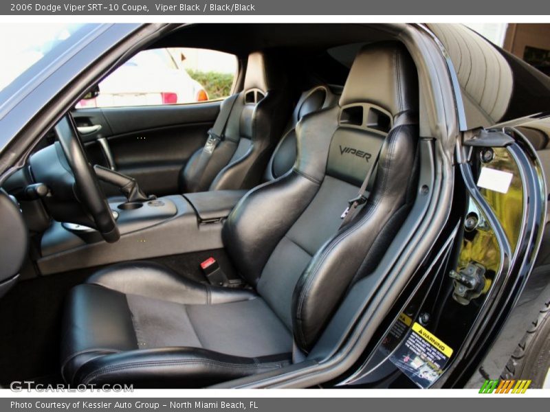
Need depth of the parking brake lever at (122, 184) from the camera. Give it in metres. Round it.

1.7 m.

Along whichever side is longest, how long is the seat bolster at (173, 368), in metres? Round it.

0.4 m.

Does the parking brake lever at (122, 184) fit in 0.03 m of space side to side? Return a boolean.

False

